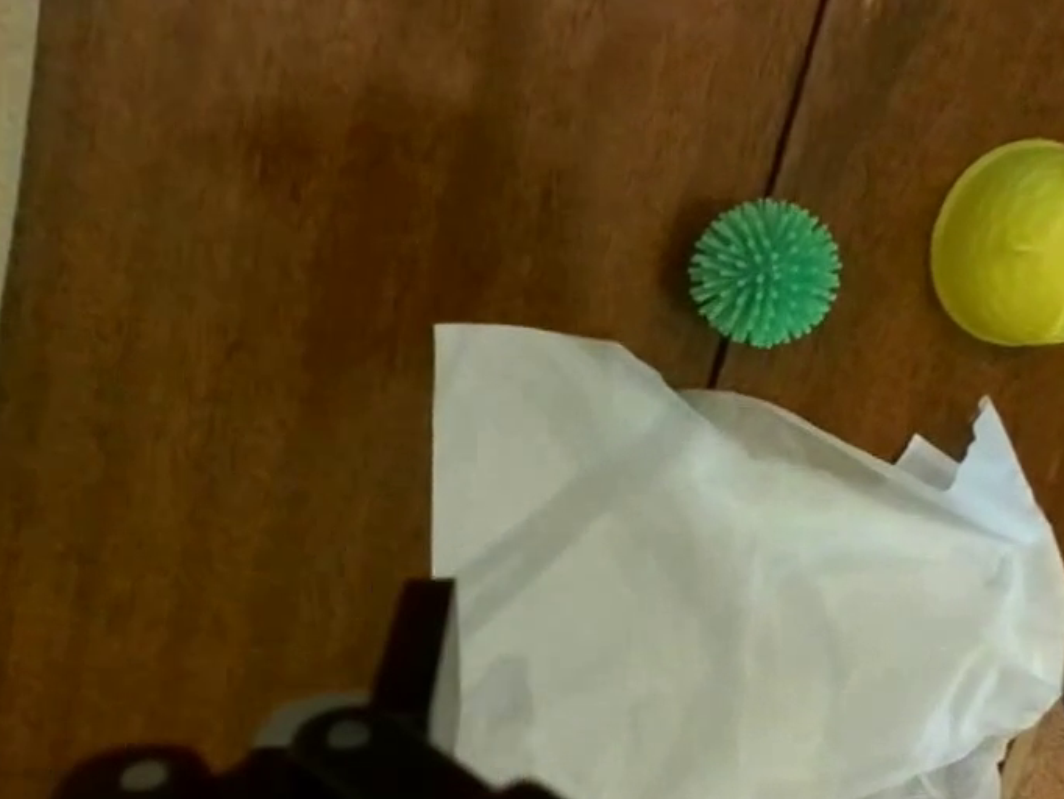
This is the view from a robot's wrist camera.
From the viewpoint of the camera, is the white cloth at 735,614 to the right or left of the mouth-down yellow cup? left
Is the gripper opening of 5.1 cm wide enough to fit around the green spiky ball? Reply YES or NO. YES
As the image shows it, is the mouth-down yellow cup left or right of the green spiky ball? right
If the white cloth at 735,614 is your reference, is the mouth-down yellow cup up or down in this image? up
